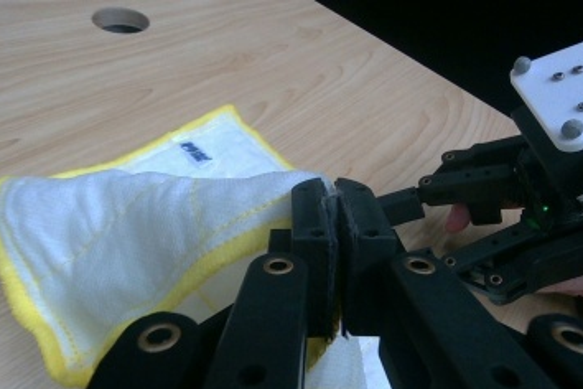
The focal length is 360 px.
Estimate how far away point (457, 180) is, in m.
0.21
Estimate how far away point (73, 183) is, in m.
0.18
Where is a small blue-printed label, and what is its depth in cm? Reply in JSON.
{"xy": [201, 159], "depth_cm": 24.8}
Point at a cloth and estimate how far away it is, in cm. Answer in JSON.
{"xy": [125, 238], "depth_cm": 16.2}
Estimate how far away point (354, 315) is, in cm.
8.2
